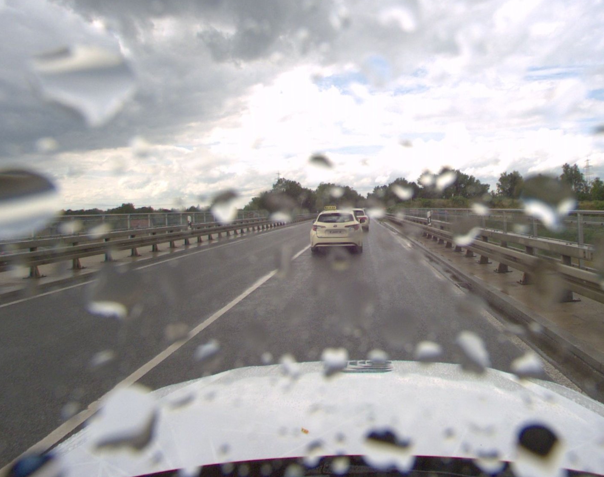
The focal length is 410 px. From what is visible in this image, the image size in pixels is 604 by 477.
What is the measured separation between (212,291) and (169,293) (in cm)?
74

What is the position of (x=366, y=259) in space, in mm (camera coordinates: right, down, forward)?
(1946, 578, 11951)

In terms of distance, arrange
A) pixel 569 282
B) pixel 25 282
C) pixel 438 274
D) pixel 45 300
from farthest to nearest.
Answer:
pixel 25 282
pixel 438 274
pixel 45 300
pixel 569 282

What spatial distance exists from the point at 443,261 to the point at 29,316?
8.54 m

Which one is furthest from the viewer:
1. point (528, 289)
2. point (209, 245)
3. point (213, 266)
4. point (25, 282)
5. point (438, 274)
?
point (209, 245)

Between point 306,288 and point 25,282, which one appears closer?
point 306,288

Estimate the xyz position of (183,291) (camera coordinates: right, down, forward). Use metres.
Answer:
(-2.17, 0.96, 8.25)

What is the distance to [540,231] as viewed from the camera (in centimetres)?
857

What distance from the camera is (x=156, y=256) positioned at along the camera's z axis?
13.9 metres

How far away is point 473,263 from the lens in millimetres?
9727

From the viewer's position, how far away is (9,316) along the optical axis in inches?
266

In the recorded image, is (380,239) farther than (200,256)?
Yes

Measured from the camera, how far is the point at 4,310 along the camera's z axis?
282 inches

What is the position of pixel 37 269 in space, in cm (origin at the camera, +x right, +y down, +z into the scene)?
(-576, 63, 1004)

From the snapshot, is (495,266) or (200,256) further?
(200,256)

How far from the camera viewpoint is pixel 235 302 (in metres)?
6.98

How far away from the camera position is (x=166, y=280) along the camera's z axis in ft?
31.2

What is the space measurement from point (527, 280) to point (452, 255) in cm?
439

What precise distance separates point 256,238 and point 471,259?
1325 cm

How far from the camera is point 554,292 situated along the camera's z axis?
6139 mm

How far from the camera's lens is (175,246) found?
16671 mm

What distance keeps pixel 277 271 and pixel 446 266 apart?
4.12 meters

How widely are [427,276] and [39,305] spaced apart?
7.08 meters
